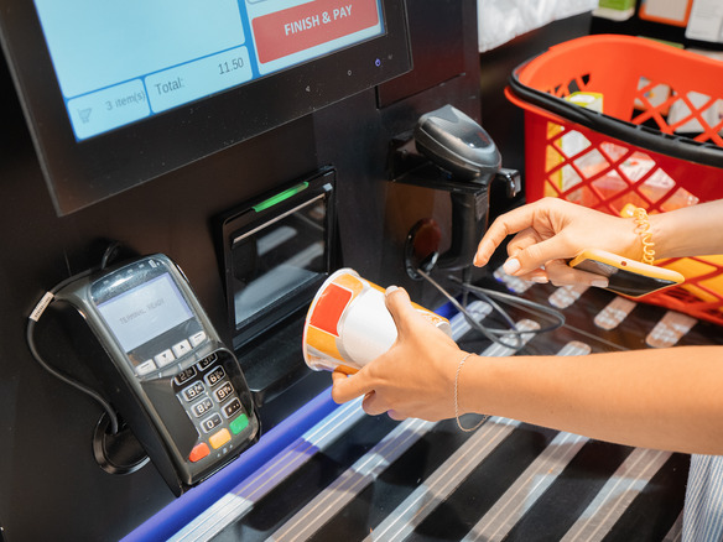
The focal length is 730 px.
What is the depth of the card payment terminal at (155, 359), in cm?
62.6
